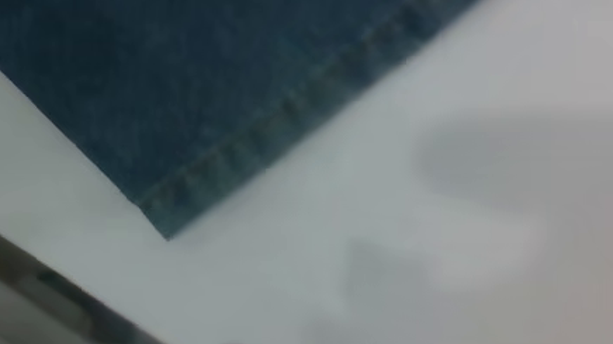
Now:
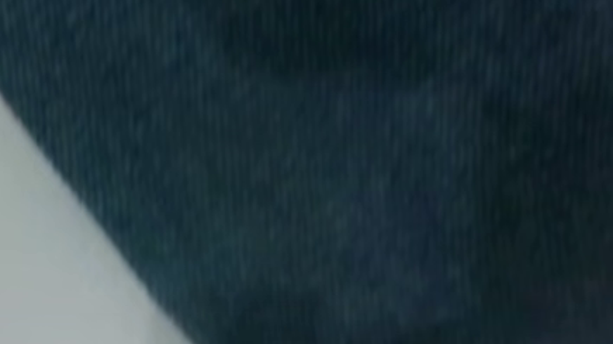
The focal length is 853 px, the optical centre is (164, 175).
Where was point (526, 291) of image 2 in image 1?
[203, 111]
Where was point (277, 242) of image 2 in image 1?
[112, 113]
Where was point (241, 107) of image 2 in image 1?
[87, 63]
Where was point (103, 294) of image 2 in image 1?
[57, 155]
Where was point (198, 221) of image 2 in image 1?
[83, 111]
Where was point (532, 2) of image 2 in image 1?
[170, 4]
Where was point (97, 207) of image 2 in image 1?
[46, 115]
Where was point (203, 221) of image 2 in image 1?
[84, 111]
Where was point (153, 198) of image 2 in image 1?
[65, 106]
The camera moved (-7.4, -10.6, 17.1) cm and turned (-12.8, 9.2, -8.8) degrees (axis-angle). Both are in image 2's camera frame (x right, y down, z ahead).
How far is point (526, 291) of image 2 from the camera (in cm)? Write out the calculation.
Match in image 1: (203, 111)
Lens distortion: small
With the camera's turn undone = (203, 111) rotated by (12.8, -9.2, 8.8) degrees = (89, -91)
Disparity in x = 89 − 526 = -437 px
Pixels from centre = 89 − 164 = -75 px
Depth = (focal length × move right − pixels from centre × move ahead) ÷ disparity = (853 × (-7.4) − (-75) × 17.1) ÷ (-437) = (-6312.2 − (-1282.5)) ÷ (-437) = -5029.7 ÷ (-437) = 11.5 cm
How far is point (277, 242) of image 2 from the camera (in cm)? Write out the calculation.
Match in image 1: (112, 113)
Lens distortion: small
With the camera's turn undone = (112, 113) rotated by (12.8, -9.2, 8.8) degrees = (-7, -107)
Disparity in y = -107 − 242 = -349 px
Pixels from centre = -107 − 175 = -282 px
Depth = (focal length × move down − pixels from centre × move ahead) ÷ disparity = (853 × (-10.6) − (-282) × 17.1) ÷ (-349) = (-9041.8 − (-4822.2)) ÷ (-349) = -4219.6 ÷ (-349) = 12.1 cm
